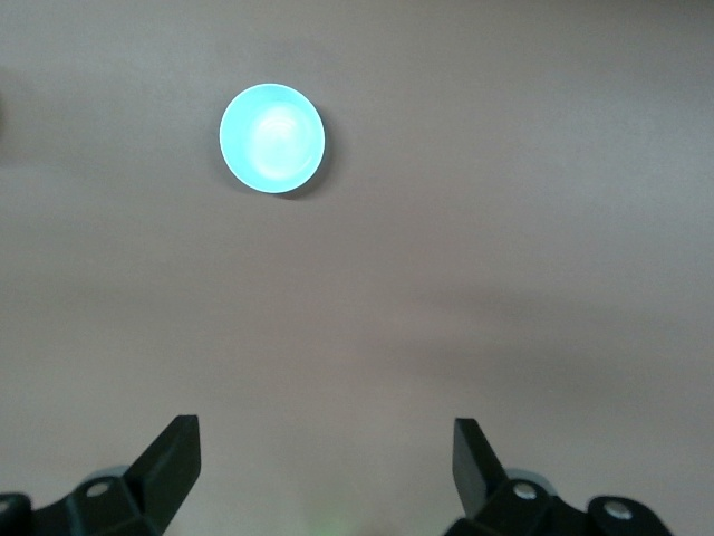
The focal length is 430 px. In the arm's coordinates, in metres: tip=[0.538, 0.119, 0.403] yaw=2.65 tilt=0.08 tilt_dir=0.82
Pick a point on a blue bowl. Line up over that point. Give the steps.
Blue bowl: at (271, 136)
Spot straight below the gripper: (354, 256)
Error right in the picture ≈ -0.099 m
Error up in the picture ≈ 0.150 m
Picture right, in the arm's axes = (cos(yaw), sin(yaw)) = (cos(2.65), sin(2.65)) = (-0.882, 0.472)
Picture up, in the arm's axes = (-sin(yaw), cos(yaw)) = (-0.472, -0.882)
Move = error right · picture right + error up · picture up = -0.099 · (-0.882, 0.472) + 0.150 · (-0.472, -0.882) = (0.017, -0.179) m
Target = tip + move = (0.538, 0.119) + (0.017, -0.179) = (0.555, -0.060) m
Length of the move = √(0.017² + (-0.179)²) = 0.180 m
Lined up already (within 0.02 m)? 0.180 ≥ 0.02, so no
